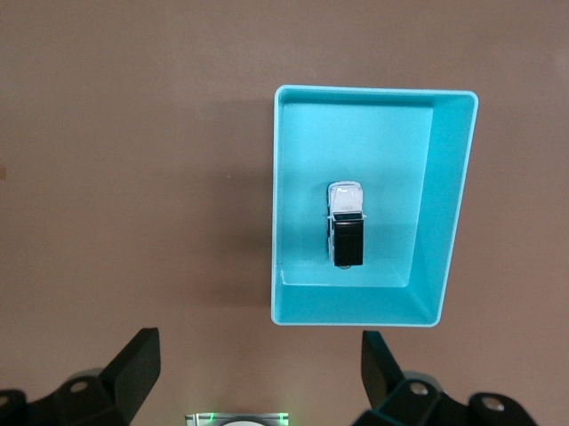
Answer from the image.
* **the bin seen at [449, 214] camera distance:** 45.5 cm
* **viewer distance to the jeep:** 49.0 cm
